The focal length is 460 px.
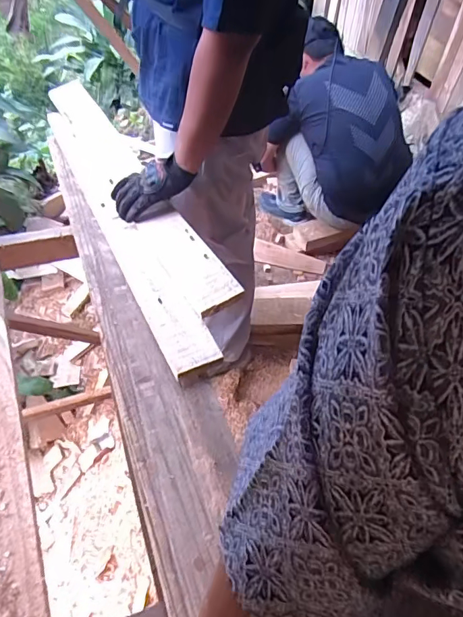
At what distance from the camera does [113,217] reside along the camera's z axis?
99.5 cm

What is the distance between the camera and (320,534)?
211 mm

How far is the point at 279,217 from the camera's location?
2095 millimetres

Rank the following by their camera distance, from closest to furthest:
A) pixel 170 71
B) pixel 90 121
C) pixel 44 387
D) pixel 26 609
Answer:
pixel 26 609, pixel 170 71, pixel 90 121, pixel 44 387

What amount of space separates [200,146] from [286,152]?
112.4 centimetres

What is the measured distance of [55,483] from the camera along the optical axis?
5.077 feet

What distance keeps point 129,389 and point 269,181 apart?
1.789 m

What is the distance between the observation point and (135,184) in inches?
37.37

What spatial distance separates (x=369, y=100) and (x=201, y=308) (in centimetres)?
128.5

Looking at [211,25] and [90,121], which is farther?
[90,121]

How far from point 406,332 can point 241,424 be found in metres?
1.318

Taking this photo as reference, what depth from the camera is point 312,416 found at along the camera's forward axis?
0.699ft

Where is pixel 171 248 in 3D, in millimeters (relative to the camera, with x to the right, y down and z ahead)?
(-118, -118, 901)

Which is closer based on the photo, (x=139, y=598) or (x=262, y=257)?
(x=139, y=598)

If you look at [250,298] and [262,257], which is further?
[262,257]

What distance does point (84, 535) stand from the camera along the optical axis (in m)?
1.376

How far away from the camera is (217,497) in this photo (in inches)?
25.35

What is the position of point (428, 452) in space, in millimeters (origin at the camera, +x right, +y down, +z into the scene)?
(74, 54, 170)

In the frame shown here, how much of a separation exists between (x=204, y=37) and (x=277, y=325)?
995mm

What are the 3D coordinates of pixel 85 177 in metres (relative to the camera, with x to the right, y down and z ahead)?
(-0.363, -0.324, 1.131)

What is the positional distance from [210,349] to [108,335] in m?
0.194

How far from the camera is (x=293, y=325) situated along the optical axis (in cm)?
156.2

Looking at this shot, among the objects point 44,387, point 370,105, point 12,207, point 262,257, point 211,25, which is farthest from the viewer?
point 12,207
